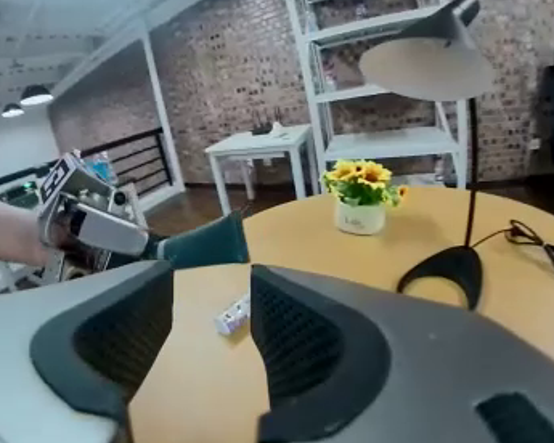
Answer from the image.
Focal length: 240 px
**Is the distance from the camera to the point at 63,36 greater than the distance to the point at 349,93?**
Yes.

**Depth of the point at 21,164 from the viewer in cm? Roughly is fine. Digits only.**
360

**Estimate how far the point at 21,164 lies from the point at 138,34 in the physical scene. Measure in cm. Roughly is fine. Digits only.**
447

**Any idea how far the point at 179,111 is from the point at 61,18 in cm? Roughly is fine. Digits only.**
239

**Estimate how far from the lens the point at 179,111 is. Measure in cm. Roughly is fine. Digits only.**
283

